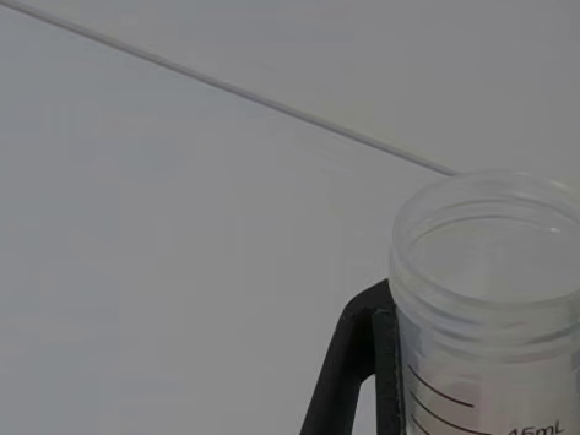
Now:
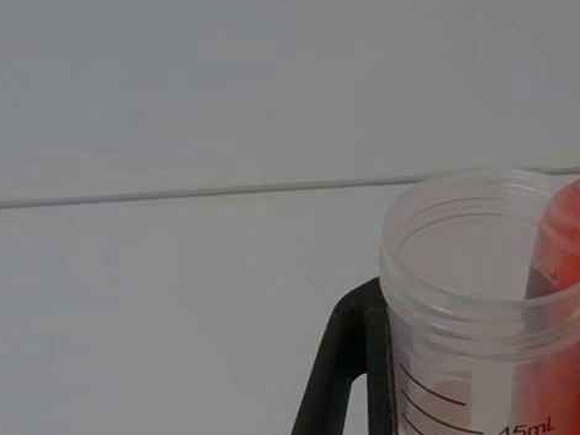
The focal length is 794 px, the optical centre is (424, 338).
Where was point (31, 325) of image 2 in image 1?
[80, 173]
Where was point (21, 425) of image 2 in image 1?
[38, 272]
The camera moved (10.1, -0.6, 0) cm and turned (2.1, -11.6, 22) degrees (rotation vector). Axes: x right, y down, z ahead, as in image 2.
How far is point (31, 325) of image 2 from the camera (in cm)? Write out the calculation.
In image 1: (80, 173)
Lens distortion: small
With the camera's turn undone = (80, 173) rotated by (-2.1, 11.6, -22) degrees = (227, 314)
Parallax in x = 227 - 31 = 196 px
Pixels from centre = 227 - 424 = -197 px
Depth = (focal length * move right - pixels from centre * move ahead) / parallax = (794 * 10.1 - (-197) * 0) / 196 = (8019.4 - 0) / 196 = 8019.4 / 196 = 40.9 cm
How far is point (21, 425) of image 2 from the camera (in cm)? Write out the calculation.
In image 1: (38, 272)
Lens distortion: small
With the camera's turn undone = (38, 272) rotated by (-2.1, 11.6, -22) degrees = (226, 414)
Parallax in x = 226 - 21 = 205 px
Pixels from centre = 226 - 424 = -198 px
Depth = (focal length * move right - pixels from centre * move ahead) / parallax = (794 * 10.1 - (-198) * 0) / 205 = (8019.4 - 0) / 205 = 8019.4 / 205 = 39.1 cm
